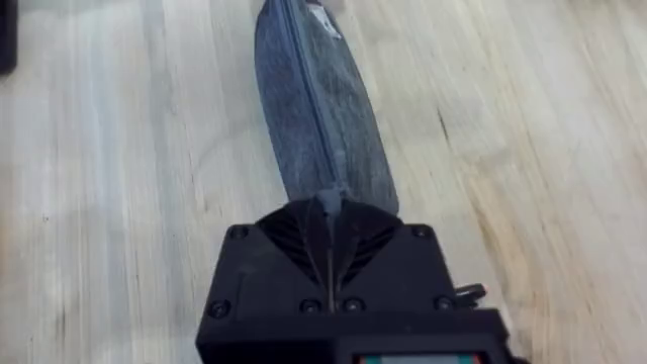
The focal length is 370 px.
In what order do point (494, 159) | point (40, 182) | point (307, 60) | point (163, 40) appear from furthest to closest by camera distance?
point (163, 40) → point (40, 182) → point (494, 159) → point (307, 60)

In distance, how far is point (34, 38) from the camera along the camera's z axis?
0.37 metres

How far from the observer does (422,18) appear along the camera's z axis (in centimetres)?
34.6

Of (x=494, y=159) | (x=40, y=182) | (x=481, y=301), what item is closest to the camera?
(x=481, y=301)

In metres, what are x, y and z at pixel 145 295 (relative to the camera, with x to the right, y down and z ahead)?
(-0.145, 0.095, 0.293)

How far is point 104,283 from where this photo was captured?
11.72 inches

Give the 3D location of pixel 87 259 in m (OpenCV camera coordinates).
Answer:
(-0.198, 0.068, 0.304)

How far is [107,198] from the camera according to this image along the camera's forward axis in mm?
318

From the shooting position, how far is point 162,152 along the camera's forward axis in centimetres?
32.6

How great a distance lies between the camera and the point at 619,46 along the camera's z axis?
1.063 feet

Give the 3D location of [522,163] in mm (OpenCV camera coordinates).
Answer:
(158, -11, 302)

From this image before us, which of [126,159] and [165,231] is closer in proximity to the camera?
[165,231]

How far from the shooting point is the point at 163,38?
1.179 ft

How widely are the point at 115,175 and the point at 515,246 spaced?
1.103ft

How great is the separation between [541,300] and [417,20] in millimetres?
259

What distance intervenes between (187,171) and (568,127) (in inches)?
12.74

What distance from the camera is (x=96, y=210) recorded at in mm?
315

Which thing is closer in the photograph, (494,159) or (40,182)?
(494,159)

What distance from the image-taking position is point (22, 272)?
30.5 centimetres

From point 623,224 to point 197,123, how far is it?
35.7 cm

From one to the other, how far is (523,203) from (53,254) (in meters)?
0.39

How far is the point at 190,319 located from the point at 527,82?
0.34 meters

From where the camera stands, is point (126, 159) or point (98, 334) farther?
point (126, 159)
